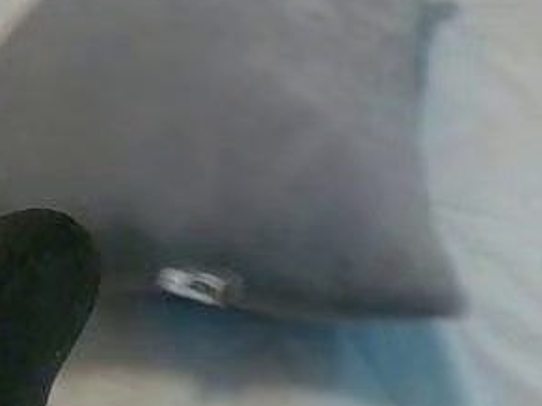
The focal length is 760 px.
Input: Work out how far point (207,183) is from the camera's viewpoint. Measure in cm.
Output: 31 cm
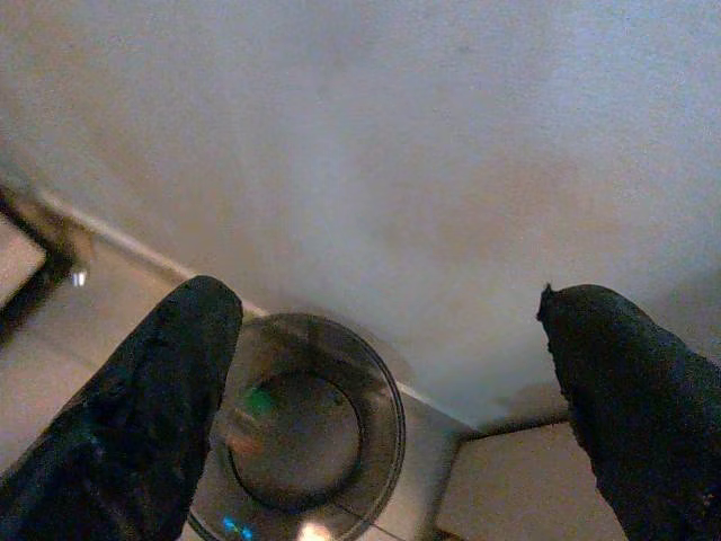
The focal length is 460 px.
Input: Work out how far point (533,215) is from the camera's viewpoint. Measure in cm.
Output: 24 cm
